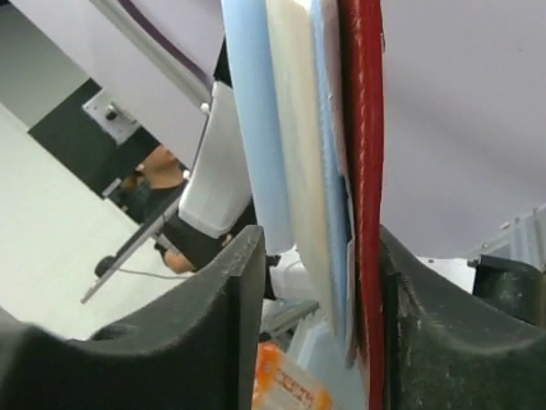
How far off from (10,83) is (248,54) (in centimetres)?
351.3

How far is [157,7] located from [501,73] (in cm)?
48.7

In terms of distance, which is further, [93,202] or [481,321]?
[93,202]

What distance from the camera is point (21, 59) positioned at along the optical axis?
331.3 cm

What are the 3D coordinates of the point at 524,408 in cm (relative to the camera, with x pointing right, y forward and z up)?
(2.3, 4.4, -1.8)

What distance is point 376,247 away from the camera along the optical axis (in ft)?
0.375

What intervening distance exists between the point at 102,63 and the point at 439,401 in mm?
1103

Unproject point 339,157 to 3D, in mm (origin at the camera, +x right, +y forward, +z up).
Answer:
(15, 113, 11)

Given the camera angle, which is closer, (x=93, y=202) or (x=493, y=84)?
(x=493, y=84)

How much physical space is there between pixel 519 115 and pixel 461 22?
0.149 metres

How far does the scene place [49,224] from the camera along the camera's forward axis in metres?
2.811

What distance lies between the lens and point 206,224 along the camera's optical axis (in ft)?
1.638

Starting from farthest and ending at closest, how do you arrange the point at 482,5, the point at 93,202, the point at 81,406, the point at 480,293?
the point at 93,202, the point at 482,5, the point at 480,293, the point at 81,406

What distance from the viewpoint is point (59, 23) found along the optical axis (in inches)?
40.77

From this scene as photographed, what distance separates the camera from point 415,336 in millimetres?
78

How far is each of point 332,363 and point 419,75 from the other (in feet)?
1.601

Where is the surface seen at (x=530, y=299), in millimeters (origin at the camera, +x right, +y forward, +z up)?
(225, 424, -83)

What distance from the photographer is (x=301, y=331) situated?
1.037m

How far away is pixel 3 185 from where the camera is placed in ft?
9.082

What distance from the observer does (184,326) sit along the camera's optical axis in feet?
0.253

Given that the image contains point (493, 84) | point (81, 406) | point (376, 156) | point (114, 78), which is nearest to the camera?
point (81, 406)

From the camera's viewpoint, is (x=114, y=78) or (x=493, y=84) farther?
(x=114, y=78)

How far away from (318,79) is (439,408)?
0.229 ft
